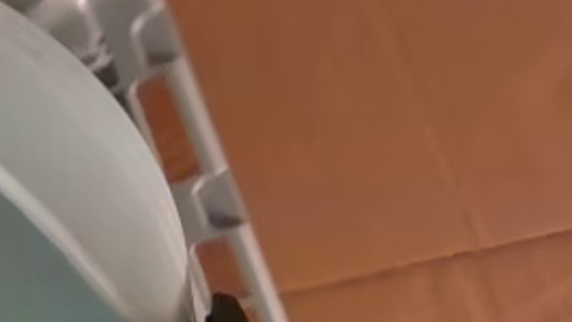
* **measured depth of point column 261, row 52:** 504 mm
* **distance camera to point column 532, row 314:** 476 mm
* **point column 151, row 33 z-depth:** 371 mm
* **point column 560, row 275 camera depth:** 463 mm
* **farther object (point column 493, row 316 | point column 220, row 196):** point column 493, row 316
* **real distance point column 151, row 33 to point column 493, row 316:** 290 mm
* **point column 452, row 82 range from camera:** 455 mm
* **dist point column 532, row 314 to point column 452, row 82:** 155 mm
